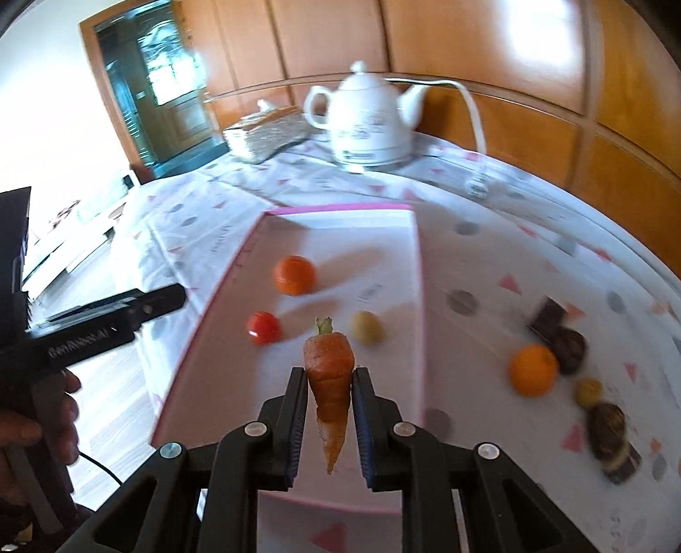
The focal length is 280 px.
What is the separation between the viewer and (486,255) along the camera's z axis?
0.276m

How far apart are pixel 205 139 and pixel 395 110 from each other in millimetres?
4186

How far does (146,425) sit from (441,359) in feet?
3.154

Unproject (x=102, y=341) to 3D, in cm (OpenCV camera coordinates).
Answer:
(-11.2, 2.8, 9.3)

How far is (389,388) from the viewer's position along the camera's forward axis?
18.8cm

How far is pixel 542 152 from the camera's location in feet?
1.067

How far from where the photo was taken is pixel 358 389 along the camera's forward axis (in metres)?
0.101

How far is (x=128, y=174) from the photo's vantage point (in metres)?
1.677

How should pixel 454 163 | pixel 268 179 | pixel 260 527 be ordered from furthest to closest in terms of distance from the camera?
pixel 268 179, pixel 454 163, pixel 260 527

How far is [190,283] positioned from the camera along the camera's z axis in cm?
30.7

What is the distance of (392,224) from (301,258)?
12.5 cm

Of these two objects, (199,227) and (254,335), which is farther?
(199,227)

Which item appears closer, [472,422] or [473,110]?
[472,422]

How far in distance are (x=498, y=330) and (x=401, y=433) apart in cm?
18.4

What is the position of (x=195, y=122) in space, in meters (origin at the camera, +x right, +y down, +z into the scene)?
(-2.085, -2.343, 3.260)

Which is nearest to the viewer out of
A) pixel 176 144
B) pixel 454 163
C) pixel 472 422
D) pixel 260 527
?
pixel 260 527

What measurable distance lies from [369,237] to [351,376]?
0.722 feet

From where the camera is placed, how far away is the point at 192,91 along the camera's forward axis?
303.8 cm

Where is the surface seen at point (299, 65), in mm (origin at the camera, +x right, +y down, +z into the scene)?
(-102, -578, 594)

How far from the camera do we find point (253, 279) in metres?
0.290

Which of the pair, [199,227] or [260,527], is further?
[199,227]

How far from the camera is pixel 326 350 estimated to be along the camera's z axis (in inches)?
4.67

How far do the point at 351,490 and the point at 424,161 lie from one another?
0.484 meters
